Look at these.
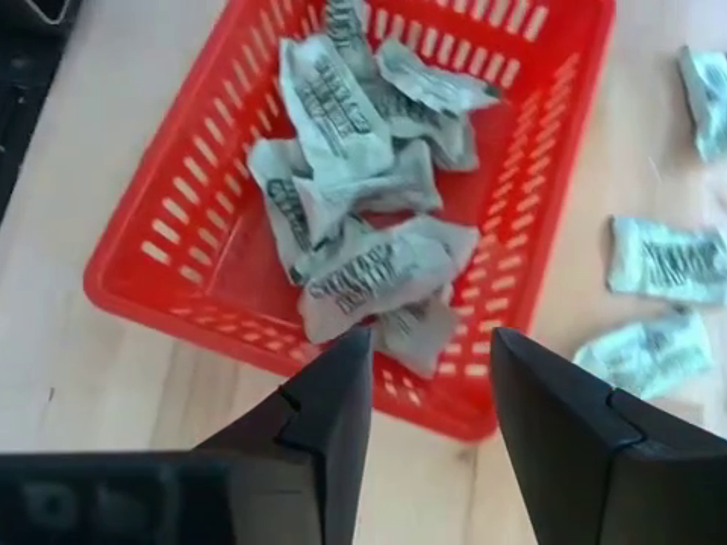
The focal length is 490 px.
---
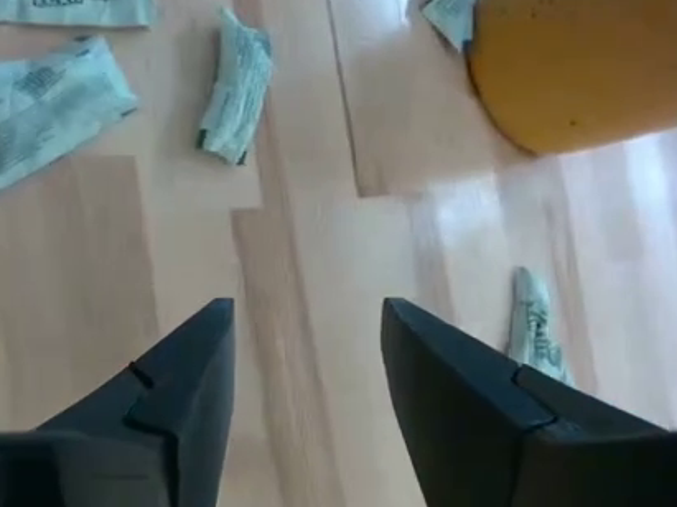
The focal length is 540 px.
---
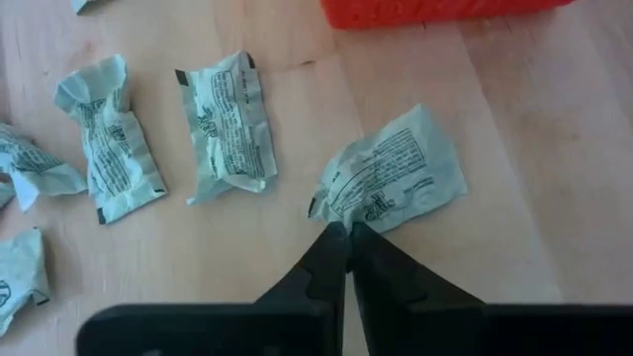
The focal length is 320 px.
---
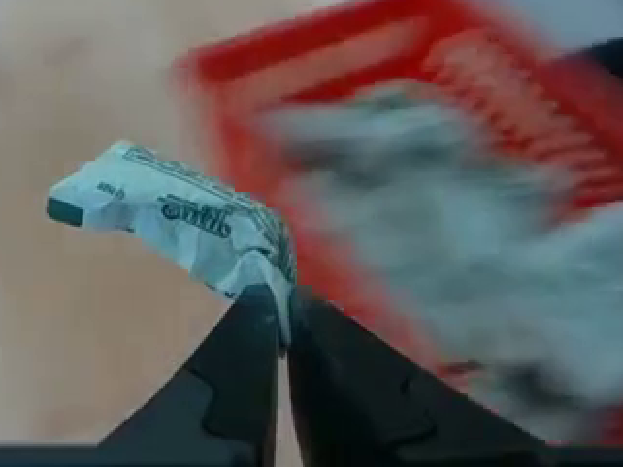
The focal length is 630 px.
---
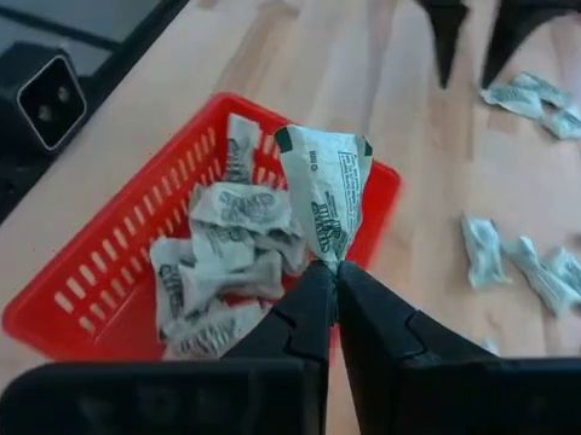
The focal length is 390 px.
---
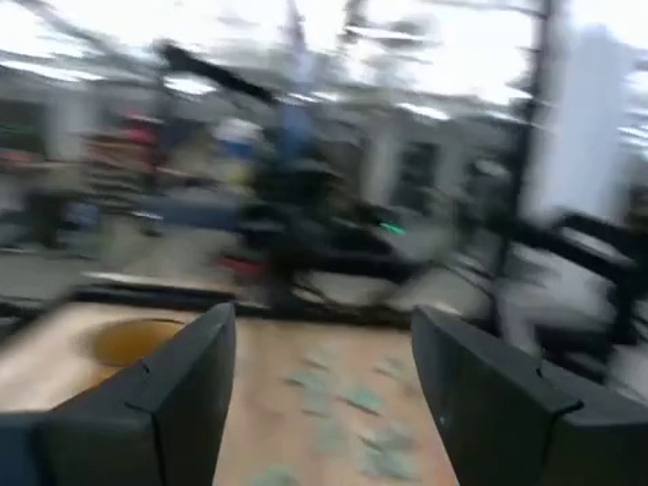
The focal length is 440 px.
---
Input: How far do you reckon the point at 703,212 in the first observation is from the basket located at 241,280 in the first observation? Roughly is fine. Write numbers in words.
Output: one hundred ninety-three millimetres
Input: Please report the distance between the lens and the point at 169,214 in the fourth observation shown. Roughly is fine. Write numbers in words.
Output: one hundred twelve millimetres
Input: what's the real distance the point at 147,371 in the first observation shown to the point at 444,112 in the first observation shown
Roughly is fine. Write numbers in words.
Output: one hundred thirty-nine millimetres
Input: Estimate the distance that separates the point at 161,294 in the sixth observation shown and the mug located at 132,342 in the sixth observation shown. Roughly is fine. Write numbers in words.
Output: two hundred ninety-two millimetres
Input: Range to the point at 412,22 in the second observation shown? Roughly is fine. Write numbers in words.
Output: two hundred forty-three millimetres
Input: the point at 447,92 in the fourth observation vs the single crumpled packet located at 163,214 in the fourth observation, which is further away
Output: the point at 447,92 in the fourth observation
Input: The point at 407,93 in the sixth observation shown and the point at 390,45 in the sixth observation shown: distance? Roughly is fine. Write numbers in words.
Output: two hundred ninety-six millimetres
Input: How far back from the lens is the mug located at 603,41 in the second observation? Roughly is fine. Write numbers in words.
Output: two hundred seventeen millimetres
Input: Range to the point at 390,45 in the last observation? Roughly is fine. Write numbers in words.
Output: two thousand six hundred twenty-five millimetres
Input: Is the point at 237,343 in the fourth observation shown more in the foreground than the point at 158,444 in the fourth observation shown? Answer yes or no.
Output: no
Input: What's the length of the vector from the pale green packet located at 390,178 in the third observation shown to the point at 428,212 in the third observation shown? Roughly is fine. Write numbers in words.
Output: eighteen millimetres
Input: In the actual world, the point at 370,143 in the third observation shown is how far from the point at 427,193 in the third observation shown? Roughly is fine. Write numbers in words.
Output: twenty-five millimetres
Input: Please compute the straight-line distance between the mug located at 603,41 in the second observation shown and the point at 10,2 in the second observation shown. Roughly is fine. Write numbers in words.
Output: two hundred eight millimetres
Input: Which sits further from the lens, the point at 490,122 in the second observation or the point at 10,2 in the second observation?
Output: the point at 490,122 in the second observation
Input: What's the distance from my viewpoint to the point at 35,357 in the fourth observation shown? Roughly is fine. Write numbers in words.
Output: one hundred seventy-three millimetres
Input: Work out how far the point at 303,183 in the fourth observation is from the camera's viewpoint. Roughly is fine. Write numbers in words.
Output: one hundred eighty-five millimetres
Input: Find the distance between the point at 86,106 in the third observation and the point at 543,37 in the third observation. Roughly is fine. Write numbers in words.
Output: one hundred seventy-two millimetres
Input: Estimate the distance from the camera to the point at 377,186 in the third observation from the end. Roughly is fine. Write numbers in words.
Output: one hundred eighty-eight millimetres
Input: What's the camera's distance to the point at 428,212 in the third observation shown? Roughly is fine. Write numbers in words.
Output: one hundred ten millimetres
